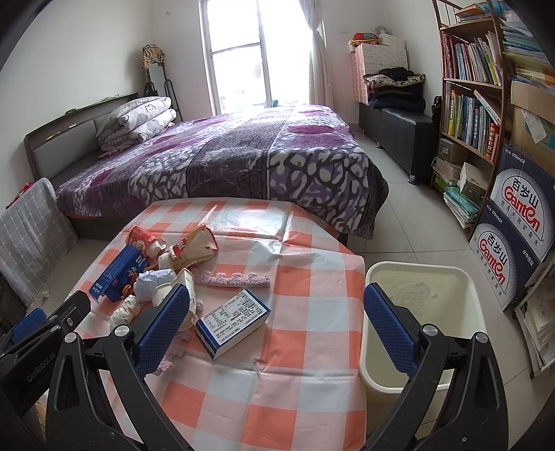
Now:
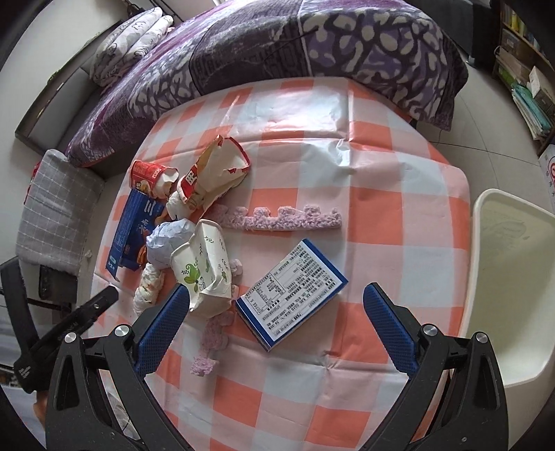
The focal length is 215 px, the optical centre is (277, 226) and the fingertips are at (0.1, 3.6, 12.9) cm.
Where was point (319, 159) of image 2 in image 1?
[261, 250]
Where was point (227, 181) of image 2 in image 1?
[202, 255]
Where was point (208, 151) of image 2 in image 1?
[195, 232]
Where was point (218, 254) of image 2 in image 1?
[191, 291]
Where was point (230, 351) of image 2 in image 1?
[184, 360]
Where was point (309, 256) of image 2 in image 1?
[248, 297]
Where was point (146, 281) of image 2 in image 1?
[127, 305]
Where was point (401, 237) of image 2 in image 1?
[309, 292]
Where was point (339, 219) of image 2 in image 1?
[268, 280]
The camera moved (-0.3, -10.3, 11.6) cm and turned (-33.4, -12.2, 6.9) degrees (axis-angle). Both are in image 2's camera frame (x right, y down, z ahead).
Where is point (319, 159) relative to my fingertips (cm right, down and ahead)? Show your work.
Match in image 1: (261, 250)
Lens distortion: too large to triangulate
Depth by eye ≈ 22.4 cm
Right of the camera ≈ 4.6 cm
Down from the camera ≈ -7.4 cm
From the fingertips = (right, down, depth) - fingertips = (4.6, -7.4, 22.4) - (0.1, 3.6, 12.9) = (4.5, -11.0, 9.5) cm
Between the fingers? no
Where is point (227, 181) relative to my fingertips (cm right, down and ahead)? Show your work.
Match in image 1: (202, 255)
Lens distortion: too large to triangulate
Depth by eye ≈ 24.5 cm
Right of the camera ≈ -6.0 cm
Down from the camera ≈ -5.3 cm
From the fingertips = (right, down, depth) - fingertips = (-6.0, -5.3, 24.5) - (0.1, 3.6, 12.9) = (-6.1, -8.9, 11.6) cm
Between the fingers? no
